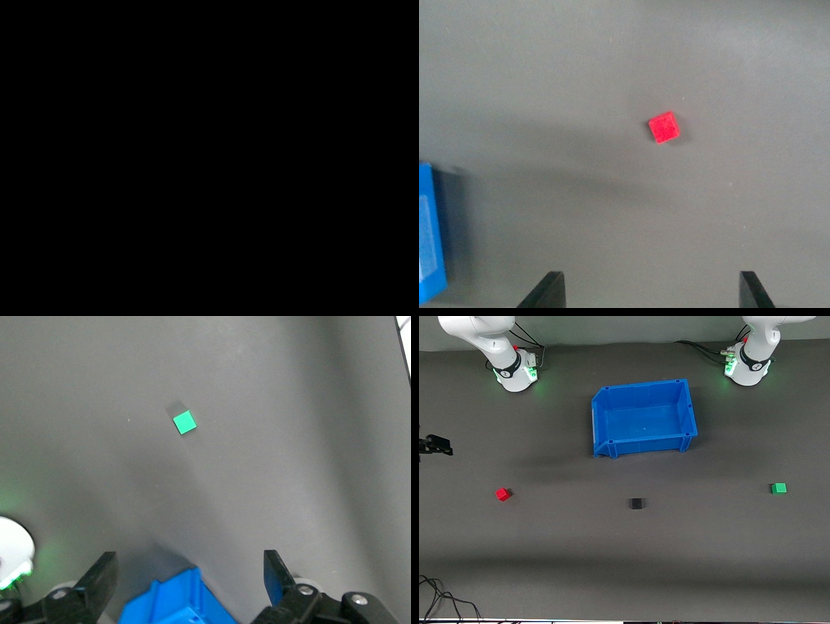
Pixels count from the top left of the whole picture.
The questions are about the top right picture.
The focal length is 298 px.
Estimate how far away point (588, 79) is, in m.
0.458
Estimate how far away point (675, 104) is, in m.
0.465
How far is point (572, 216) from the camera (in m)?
0.535
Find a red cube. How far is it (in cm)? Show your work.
Location: (665, 128)
Endpoints: (658, 114), (669, 140)
Size in the image = sqrt((669 - 658)^2 + (140 - 114)^2) = 28 px
True size: about 4.4 cm
Distance from the camera = focal length * true size / size in the image = 298 * 4.4 / 28 = 46.8 cm
